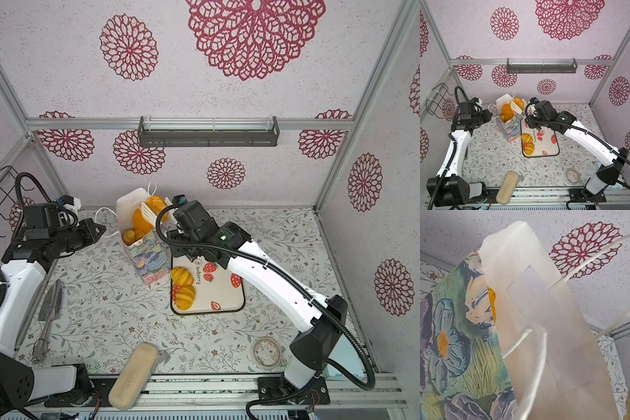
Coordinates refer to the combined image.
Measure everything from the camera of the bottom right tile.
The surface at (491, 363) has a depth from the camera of 131mm.
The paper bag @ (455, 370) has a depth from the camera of 153mm.
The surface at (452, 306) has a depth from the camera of 158mm.
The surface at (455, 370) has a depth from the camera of 152mm.
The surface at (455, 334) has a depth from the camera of 153mm.
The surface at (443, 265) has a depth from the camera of 499mm.
